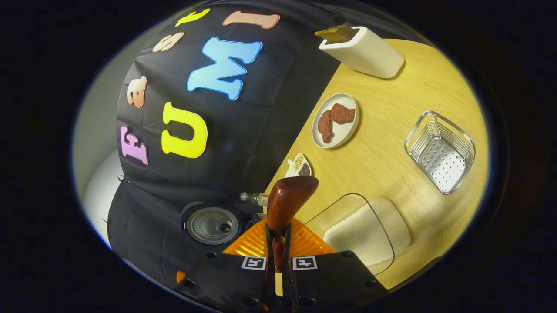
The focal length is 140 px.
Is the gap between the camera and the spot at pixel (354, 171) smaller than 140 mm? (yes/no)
no

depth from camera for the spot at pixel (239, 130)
652 mm

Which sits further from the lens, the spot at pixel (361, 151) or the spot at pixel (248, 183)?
the spot at pixel (248, 183)

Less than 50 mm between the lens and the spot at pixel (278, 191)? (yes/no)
no

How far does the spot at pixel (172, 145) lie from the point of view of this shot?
628 mm

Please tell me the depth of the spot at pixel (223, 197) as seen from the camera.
854 mm

